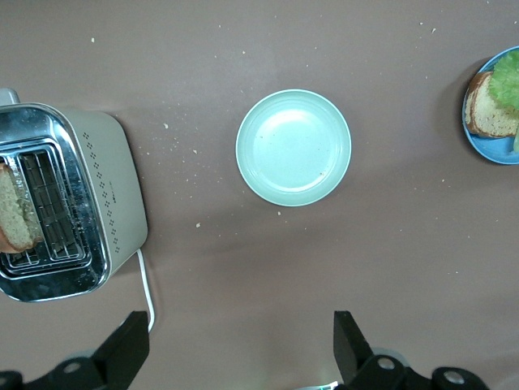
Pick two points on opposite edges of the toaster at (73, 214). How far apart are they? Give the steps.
Real span ≈ 24.5 cm
Edges: (73, 109), (73, 295)
Span in the image = 295 - 109 = 186 px
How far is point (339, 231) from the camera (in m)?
0.60
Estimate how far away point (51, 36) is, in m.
0.51
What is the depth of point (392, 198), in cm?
58.9
